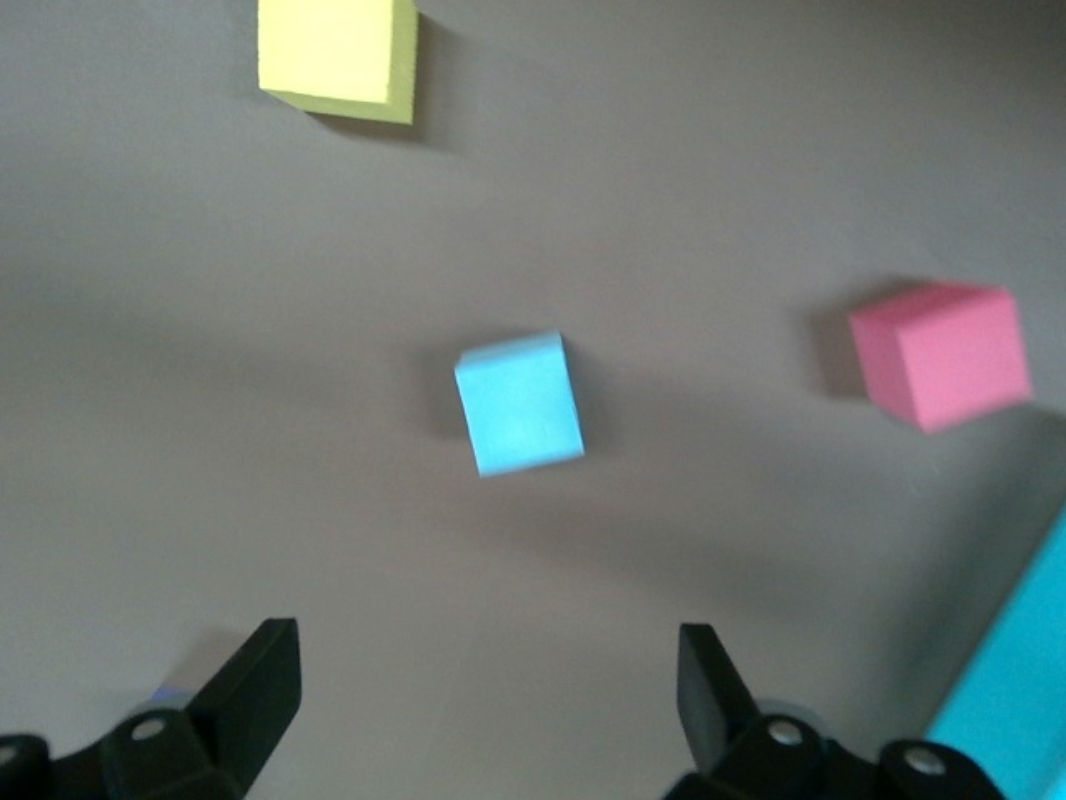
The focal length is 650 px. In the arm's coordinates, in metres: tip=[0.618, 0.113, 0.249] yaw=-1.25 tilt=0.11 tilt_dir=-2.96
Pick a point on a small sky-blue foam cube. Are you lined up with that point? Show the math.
Small sky-blue foam cube: pixel (517, 392)
Spot straight below the gripper: (519, 429)
Offset right in the picture ≈ 0.000 m
Offset up in the picture ≈ 0.021 m
Picture right, in the arm's axes = (cos(yaw), sin(yaw)) = (cos(-1.25), sin(-1.25)) = (0.315, -0.949)
Picture up, in the arm's axes = (-sin(yaw), cos(yaw)) = (0.949, 0.315)
Move = offset right × picture right + offset up × picture up = 0.000 × (0.315, -0.949) + 0.021 × (0.949, 0.315) = (0.020, 0.007) m
Target = tip + move = (0.618, 0.113) + (0.020, 0.007) = (0.638, 0.120) m
Length of the move = √(0.020² + 0.007²) = 0.021 m
Lined up (within 0.02 m)? 0.021 ≥ 0.02, so no
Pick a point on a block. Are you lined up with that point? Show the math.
Block: pixel (941, 349)
Spot straight below the gripper: (519, 429)
Offset right in the picture ≈ 0.228 m
Offset up in the picture ≈ 0.044 m
Picture right, in the arm's axes = (cos(yaw), sin(yaw)) = (cos(-1.25), sin(-1.25)) = (0.315, -0.949)
Picture up, in the arm's axes = (-sin(yaw), cos(yaw)) = (0.949, 0.315)
Move = offset right × picture right + offset up × picture up = 0.228 × (0.315, -0.949) + 0.044 × (0.949, 0.315) = (0.114, -0.203) m
Target = tip + move = (0.618, 0.113) + (0.114, -0.203) = (0.732, -0.090) m
Length of the move = √(0.114² + (-0.203)²) = 0.233 m
Lined up (within 0.02 m)? 0.233 ≥ 0.02, so no
